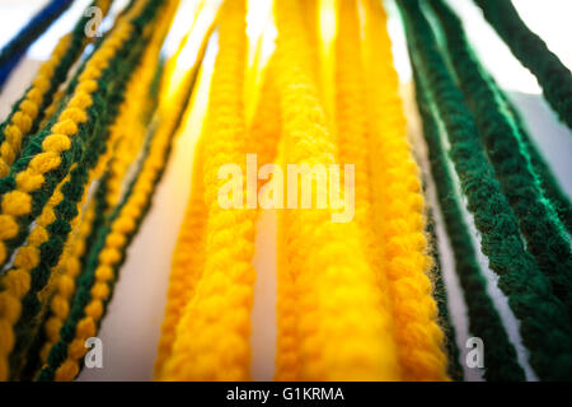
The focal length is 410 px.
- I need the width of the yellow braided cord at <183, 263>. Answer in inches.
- Somewhere near 0.3 in.
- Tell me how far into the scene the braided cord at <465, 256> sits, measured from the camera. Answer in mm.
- About 116 mm.
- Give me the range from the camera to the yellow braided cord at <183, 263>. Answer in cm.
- It's about 12.4 cm away.
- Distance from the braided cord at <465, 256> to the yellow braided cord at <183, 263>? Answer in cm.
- That's roughly 8.3 cm.
